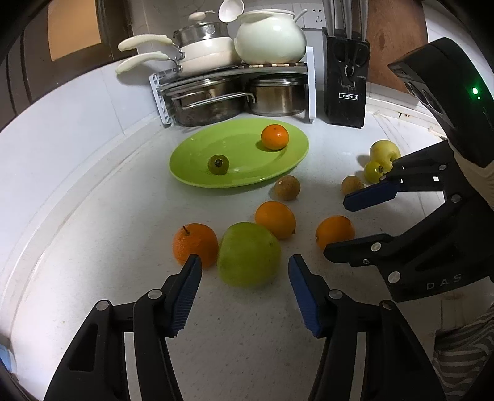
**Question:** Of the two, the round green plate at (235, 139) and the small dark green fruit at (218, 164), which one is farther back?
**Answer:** The round green plate

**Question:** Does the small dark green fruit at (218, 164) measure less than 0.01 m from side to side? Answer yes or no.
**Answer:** No

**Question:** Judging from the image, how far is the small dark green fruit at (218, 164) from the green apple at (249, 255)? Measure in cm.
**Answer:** ~15 cm

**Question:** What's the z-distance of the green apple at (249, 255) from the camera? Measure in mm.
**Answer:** ~118 mm

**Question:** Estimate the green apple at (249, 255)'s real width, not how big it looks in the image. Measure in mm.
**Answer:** ~43 mm

